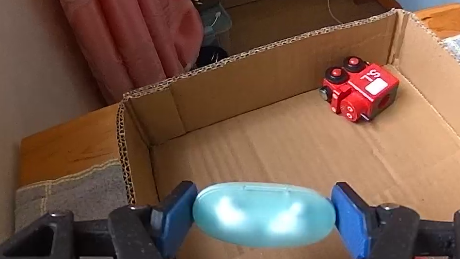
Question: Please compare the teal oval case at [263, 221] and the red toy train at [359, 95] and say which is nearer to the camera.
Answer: The teal oval case

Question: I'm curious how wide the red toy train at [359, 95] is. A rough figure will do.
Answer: 6 centimeters

